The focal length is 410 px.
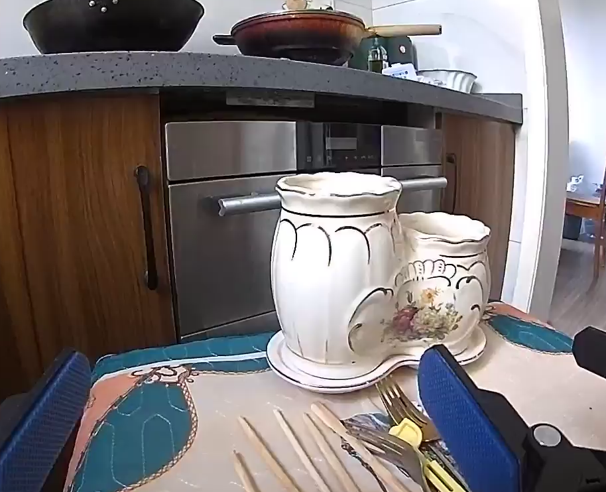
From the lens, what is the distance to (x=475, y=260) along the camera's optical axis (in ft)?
0.913

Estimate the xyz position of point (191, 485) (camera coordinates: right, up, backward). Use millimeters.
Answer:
(-58, -135, -195)

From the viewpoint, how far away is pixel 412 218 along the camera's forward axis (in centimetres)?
33.4

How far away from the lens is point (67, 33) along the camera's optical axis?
0.533 metres

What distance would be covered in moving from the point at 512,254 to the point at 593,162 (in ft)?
8.593

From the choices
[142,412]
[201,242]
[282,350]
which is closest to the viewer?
[142,412]

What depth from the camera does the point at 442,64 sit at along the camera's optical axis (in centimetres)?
121.0

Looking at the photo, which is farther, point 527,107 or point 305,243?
point 527,107

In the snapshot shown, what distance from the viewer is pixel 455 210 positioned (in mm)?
903

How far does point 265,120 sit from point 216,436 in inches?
17.64

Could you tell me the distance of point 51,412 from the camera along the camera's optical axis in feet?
0.255

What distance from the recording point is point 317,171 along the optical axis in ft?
2.045

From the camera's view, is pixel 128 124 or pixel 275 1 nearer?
pixel 128 124

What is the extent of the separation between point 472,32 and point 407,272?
1.169m

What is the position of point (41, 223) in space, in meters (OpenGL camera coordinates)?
(-0.290, 0.025, -0.388)

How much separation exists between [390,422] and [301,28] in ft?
2.575

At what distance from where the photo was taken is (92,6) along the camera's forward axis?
1.638 feet

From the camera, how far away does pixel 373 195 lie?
24.0cm

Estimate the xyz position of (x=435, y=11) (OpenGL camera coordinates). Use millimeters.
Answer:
(472, 780, -1168)

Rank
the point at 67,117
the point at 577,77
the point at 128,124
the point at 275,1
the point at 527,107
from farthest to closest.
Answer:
the point at 577,77 > the point at 275,1 > the point at 527,107 > the point at 128,124 > the point at 67,117

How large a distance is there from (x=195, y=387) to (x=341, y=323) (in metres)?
0.119

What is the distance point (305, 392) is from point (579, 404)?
0.220m

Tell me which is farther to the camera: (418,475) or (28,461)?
(418,475)
